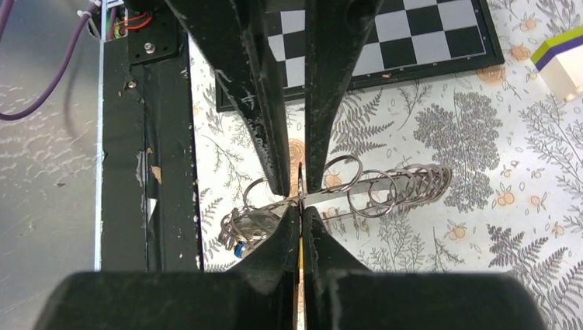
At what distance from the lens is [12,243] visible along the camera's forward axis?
0.422 m

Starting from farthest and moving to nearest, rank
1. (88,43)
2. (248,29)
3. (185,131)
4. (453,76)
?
1. (88,43)
2. (185,131)
3. (453,76)
4. (248,29)

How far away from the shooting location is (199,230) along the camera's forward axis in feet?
1.251

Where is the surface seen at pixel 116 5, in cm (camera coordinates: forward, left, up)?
(50.0, 25.5, 23.3)

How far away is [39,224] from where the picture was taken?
0.421 meters

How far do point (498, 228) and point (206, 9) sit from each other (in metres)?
0.338

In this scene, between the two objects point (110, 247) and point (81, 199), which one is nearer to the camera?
point (110, 247)

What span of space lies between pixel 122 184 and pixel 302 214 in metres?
0.349

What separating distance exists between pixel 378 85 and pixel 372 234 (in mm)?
164

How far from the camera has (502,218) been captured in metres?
0.320

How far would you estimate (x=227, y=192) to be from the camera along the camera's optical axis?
38.5 cm

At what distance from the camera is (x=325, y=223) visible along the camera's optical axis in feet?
1.160

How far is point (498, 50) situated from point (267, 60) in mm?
331

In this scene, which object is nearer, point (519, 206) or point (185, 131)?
point (519, 206)

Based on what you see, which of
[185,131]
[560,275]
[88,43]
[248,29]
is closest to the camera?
[248,29]

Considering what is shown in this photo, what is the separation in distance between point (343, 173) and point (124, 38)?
360 mm

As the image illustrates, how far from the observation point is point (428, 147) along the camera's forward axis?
35.3 centimetres

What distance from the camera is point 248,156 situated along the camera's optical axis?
39.2 cm

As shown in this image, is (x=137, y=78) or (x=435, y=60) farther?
(x=137, y=78)

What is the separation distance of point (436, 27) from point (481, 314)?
0.402 metres

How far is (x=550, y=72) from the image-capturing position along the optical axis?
1.099ft

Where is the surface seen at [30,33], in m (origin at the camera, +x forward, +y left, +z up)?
(0.517, 0.390, 0.198)

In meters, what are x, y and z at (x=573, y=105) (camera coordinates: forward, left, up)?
(0.335, -0.292, 0.061)
